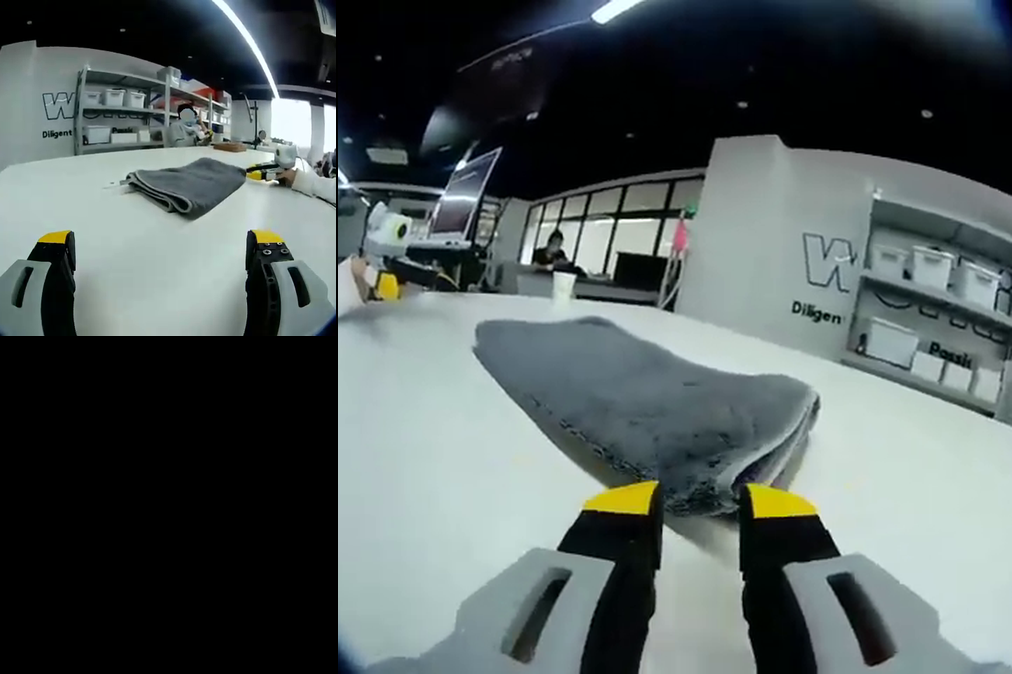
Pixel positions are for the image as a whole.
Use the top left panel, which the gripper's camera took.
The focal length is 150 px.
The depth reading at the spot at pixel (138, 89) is 9.0 feet.
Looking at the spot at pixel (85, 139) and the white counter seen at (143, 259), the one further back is the spot at pixel (85, 139).
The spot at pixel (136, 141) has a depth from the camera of 8.4 feet.
